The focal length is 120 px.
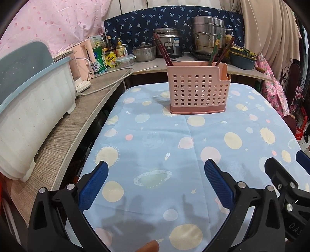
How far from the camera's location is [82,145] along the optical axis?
528 mm

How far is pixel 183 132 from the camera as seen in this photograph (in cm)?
29.5

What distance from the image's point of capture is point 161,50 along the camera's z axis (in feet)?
0.903

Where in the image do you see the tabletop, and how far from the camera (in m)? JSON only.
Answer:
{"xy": [155, 147], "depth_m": 0.274}

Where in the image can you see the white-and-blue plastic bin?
(29, 101)

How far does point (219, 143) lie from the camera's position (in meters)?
0.255

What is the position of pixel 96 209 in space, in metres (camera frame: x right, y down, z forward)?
(-0.117, 0.166, 0.170)

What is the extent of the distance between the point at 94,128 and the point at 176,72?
1.474 ft

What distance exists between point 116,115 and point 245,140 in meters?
0.400

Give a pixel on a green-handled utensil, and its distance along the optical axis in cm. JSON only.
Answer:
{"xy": [214, 49], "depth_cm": 23.6}

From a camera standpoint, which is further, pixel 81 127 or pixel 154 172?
pixel 81 127

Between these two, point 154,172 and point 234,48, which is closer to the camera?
point 154,172

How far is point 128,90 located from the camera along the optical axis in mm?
548

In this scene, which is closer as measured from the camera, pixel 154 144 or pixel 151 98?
pixel 154 144

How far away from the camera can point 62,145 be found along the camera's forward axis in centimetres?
22.3

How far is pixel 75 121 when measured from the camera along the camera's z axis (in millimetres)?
290

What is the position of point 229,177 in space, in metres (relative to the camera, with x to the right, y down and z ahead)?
(0.058, 0.040, 0.072)

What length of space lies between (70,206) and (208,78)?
1.115ft

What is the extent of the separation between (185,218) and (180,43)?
1046 mm

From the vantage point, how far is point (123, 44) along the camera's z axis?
1025 millimetres
